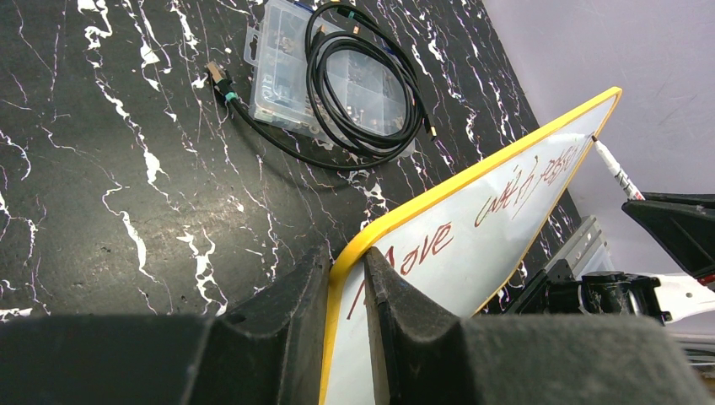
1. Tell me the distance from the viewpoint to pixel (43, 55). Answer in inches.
Approximately 11.4 inches
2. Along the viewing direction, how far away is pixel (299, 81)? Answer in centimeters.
Approximately 37.8 centimeters
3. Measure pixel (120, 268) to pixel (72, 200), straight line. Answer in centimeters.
Approximately 6.3 centimeters
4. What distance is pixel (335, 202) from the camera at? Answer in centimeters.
Approximately 41.6 centimeters
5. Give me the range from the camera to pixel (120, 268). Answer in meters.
Approximately 0.283 meters
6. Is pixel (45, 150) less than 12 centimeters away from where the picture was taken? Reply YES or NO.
NO
